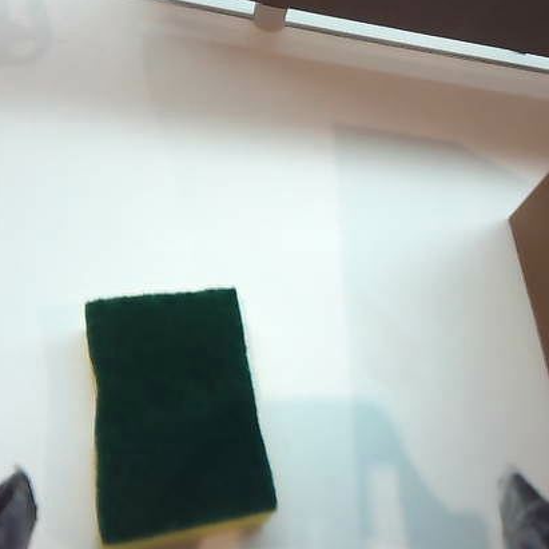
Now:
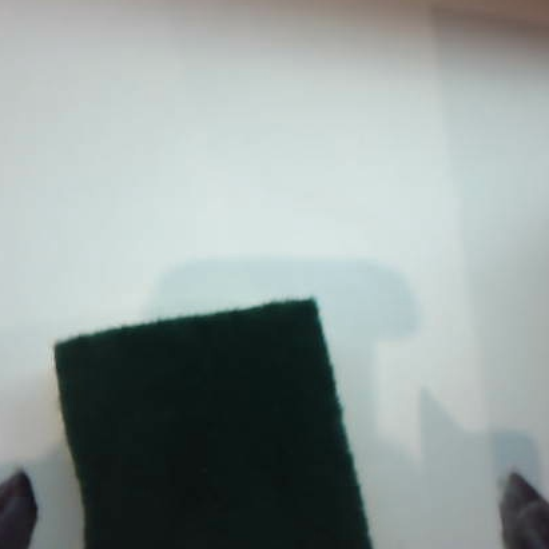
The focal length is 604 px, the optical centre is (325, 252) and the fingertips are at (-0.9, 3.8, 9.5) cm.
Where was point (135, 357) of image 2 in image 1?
[129, 312]
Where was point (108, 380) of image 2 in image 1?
[114, 323]
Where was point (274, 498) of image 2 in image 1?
[203, 392]
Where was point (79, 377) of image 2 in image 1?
[98, 321]
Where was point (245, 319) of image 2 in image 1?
[193, 297]
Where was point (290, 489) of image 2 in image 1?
[213, 388]
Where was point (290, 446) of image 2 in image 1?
[214, 366]
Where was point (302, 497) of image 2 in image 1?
[220, 393]
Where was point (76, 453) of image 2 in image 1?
[94, 362]
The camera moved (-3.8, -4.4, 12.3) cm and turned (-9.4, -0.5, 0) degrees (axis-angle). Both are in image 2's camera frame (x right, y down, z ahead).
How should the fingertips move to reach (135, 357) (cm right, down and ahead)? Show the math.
In image 1: (129, 312)
Lens distortion: small
Without the rotation = (129, 312) rotated by (9.4, 0.5, 0) degrees = (135, 213)
Shift in y = 213 − 357 = -144 px
Pixels from centre = 213 − 252 = -39 px
Depth = (focal length × move down − pixels from centre × move ahead) / shift = (604 × (-4.4) − (-39) × 12.3) / (-144) = (-2657.6 − (-479.7)) / (-144) = -2177.9 / (-144) = 15.1 cm
Right of the camera = (x − centre x) × depth / focal length = (135 − 325) × 15.1 / 604 = -4.8 cm
Down from the camera = (y − centre y) × depth / focal length = (357 − 252) × 15.1 / 604 = 2.6 cm
Offset = (right, down, depth) − fingertips = (-4.8, 2.6, 15.1) − (-0.9, 3.8, 9.5) = (-3.9, -1.2, 5.6) cm
Is that point where the fingertips would close? no
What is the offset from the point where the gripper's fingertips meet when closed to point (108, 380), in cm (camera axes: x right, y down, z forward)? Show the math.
In image 1: (114, 323)
Lens distortion: small
Without the rotation = (114, 323) rotated by (9.4, 0.5, 0) degrees = (121, 223)
Shift in y = 223 − 380 = -157 px
Pixels from centre = 223 − 252 = -29 px
Depth = (focal length × move down − pixels from centre × move ahead) / shift = (604 × (-4.4) − (-29) × 12.3) / (-157) = (-2657.6 − (-356.7)) / (-157) = -2300.9 / (-157) = 14.7 cm
Right of the camera = (x − centre x) × depth / focal length = (108 − 325) × 14.7 / 604 = -5.3 cm
Down from the camera = (y − centre y) × depth / focal length = (380 − 252) × 14.7 / 604 = 3.1 cm
Offset = (right, down, depth) − fingertips = (-5.3, 3.1, 14.7) − (-0.9, 3.8, 9.5) = (-4.4, -0.7, 5.2) cm
Is that point where the fingertips would close? no
